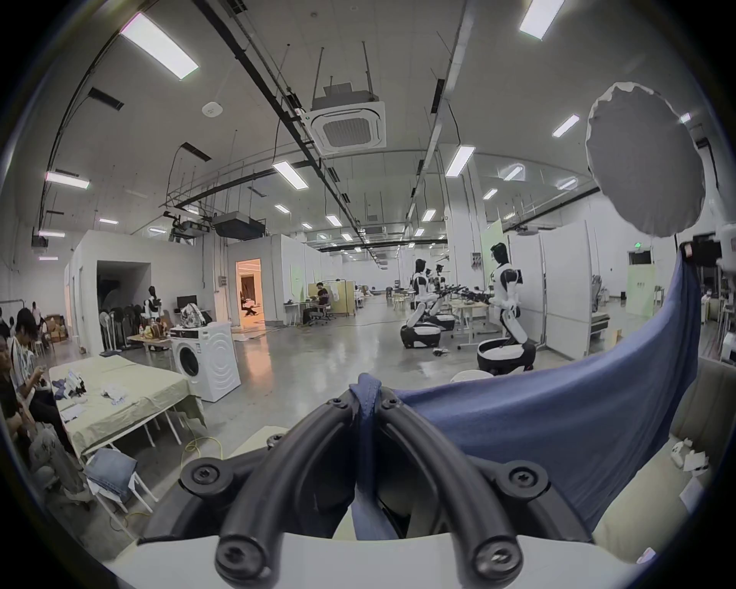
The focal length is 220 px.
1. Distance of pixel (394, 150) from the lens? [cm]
566.0 cm
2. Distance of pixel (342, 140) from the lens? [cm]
262.5 cm
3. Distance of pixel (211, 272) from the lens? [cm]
614.7 cm
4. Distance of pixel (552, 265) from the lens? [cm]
242.8 cm
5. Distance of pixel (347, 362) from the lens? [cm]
337.6 cm
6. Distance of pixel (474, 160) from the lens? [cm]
583.7 cm
